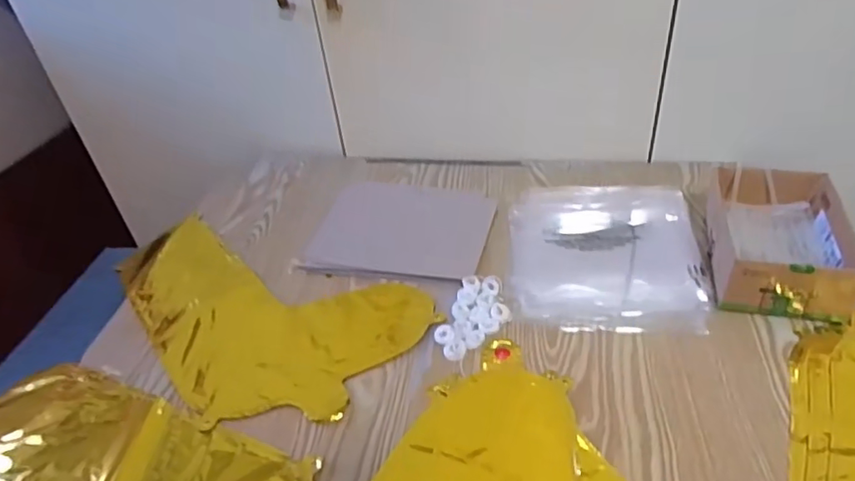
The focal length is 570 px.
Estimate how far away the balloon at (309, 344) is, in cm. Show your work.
Endpoints: (121, 266), (400, 355)
True size ~ 32.4 cm
Size in pixels = sqrt((400 - 121)**2 + (355 - 266)**2) = 293 px
Depth = focal length * true size / size in pixels = 570 * 32.4 / 293 = 63.0 cm
